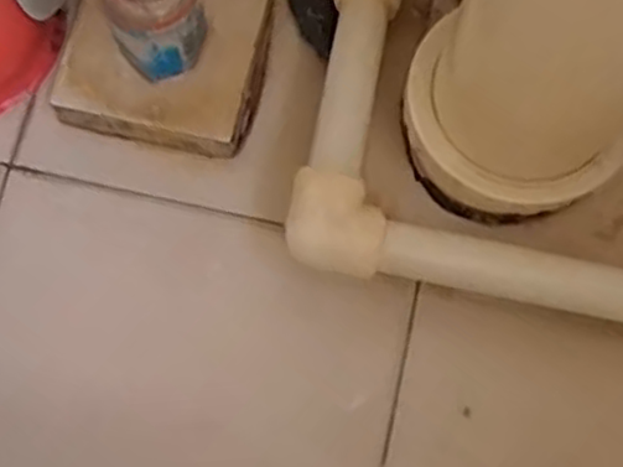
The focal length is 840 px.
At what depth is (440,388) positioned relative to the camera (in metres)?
0.56

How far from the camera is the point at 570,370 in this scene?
0.55 metres

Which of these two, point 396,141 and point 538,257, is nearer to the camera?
point 538,257

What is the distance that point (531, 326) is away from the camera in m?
0.56

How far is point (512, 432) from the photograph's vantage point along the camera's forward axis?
55.7 centimetres

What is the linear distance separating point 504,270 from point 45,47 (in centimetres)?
35.9

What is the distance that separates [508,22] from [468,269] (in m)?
0.16

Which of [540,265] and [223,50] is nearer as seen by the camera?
[540,265]

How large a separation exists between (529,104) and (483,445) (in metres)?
0.23

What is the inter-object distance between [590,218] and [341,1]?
8.47 inches

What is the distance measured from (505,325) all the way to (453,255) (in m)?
0.08

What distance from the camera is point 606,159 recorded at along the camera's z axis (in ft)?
1.67

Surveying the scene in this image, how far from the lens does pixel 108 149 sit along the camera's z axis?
23.78 inches

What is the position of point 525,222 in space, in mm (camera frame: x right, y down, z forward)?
(138, -7, 564)

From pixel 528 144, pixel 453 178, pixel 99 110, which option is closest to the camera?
pixel 528 144

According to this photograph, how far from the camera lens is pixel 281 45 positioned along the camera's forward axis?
0.63m

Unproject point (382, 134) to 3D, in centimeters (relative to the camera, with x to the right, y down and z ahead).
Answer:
(4.5, -6.5, 56.2)

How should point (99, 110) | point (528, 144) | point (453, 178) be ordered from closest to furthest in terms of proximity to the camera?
point (528, 144)
point (453, 178)
point (99, 110)

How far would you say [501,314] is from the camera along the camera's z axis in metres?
0.56

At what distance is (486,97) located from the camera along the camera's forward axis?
456 millimetres

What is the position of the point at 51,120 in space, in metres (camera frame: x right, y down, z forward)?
(-0.187, -0.081, 0.595)

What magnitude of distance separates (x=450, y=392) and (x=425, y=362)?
0.97 inches
